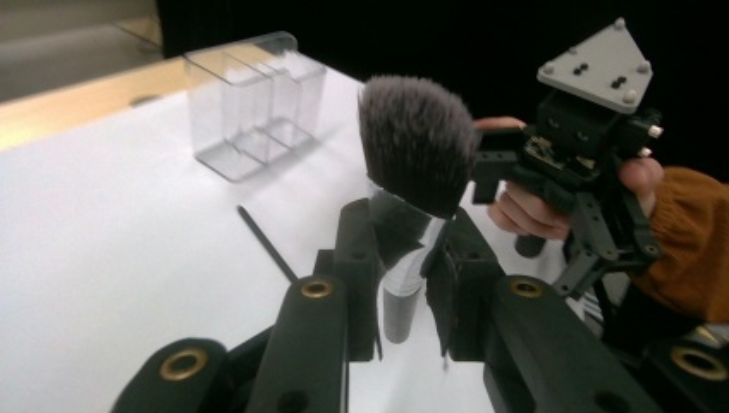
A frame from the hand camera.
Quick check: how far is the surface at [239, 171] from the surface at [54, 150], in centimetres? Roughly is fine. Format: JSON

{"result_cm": 16}

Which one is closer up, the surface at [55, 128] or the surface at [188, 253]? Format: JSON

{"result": "surface at [188, 253]"}

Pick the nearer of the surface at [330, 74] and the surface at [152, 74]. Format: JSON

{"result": "surface at [152, 74]"}

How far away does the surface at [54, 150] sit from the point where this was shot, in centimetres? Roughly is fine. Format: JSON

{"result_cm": 33}

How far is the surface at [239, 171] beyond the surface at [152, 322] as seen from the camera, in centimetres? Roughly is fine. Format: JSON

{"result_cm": 11}

